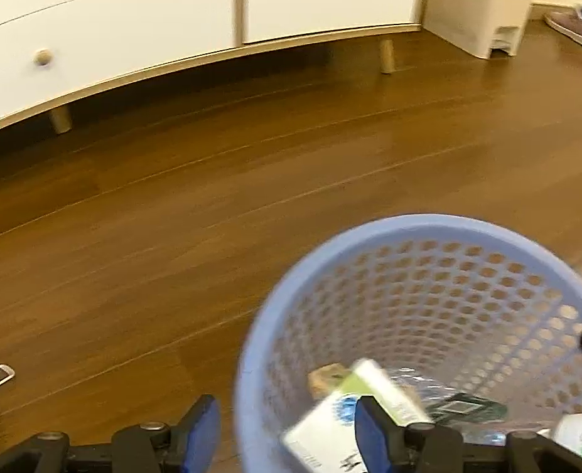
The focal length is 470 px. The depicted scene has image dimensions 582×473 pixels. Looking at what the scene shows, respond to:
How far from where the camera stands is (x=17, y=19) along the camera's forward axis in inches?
19.62

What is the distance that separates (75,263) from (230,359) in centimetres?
24.7

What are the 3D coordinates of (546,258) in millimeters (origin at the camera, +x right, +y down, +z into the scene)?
(171, 11, 281)

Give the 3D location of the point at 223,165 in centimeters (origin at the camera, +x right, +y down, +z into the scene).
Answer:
(-10.1, -10.8, 69.5)

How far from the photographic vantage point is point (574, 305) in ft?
0.877

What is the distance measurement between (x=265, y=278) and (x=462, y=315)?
0.867ft

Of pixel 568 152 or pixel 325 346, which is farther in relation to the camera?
pixel 568 152

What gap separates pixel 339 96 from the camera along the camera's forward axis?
86.2 cm

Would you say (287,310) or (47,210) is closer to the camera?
(287,310)

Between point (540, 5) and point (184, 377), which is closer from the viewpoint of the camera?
point (184, 377)

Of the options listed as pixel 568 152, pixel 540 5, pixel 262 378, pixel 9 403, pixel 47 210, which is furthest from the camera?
pixel 540 5

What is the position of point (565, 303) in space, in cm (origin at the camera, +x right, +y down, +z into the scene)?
(18.5, 4.0, 27.4)

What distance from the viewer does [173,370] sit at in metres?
0.458

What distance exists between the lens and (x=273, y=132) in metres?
0.762

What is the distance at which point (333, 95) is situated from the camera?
2.826 feet

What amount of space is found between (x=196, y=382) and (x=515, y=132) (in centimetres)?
74.4

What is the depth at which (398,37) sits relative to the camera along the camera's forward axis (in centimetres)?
111.1

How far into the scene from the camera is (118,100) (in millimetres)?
837

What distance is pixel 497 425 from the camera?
32.4 cm

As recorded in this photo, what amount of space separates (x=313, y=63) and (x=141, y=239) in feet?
1.912

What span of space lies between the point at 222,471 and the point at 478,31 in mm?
1118

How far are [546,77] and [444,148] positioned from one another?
58.0 cm

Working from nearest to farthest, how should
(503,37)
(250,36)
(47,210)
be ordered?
(47,210) → (250,36) → (503,37)
